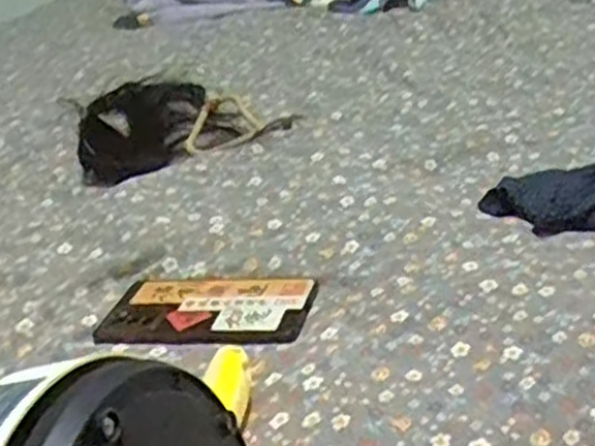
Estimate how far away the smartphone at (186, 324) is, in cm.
62.0
